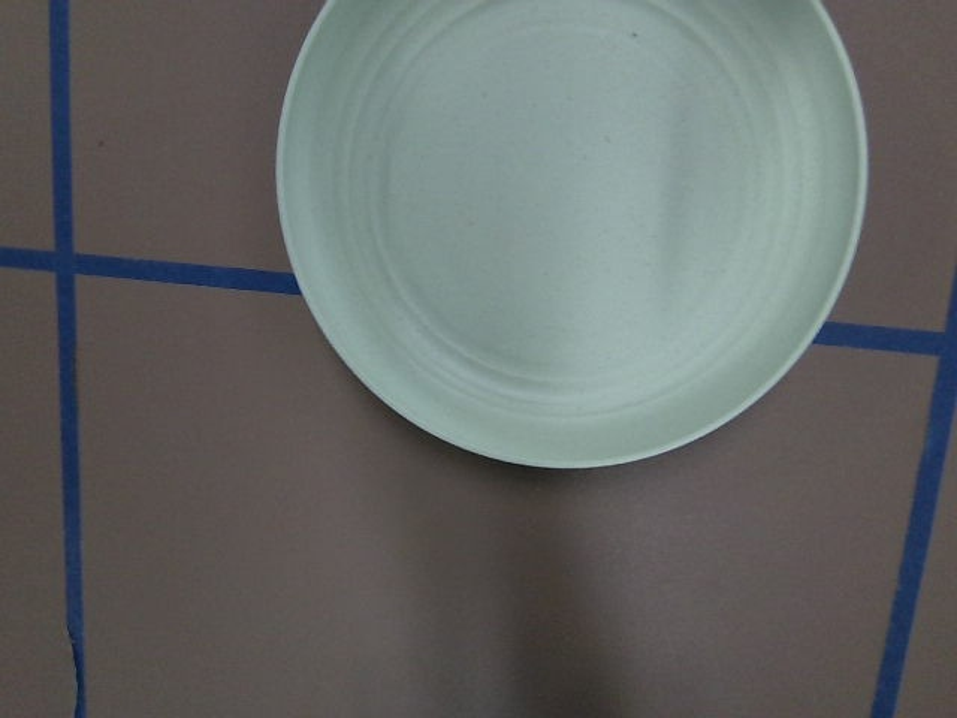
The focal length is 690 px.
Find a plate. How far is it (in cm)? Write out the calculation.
Position in the image: (570, 216)
Edges: (284, 233), (857, 233)
Apparent size = 857 − 284 = 573 px
Actual size ≈ 22.8 cm
Distance from the camera = focal length × actual size / apparent size = 690 × 22.8 / 573 = 27.5 cm
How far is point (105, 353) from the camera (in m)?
0.34
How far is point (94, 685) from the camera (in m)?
0.38
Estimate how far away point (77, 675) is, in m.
0.38
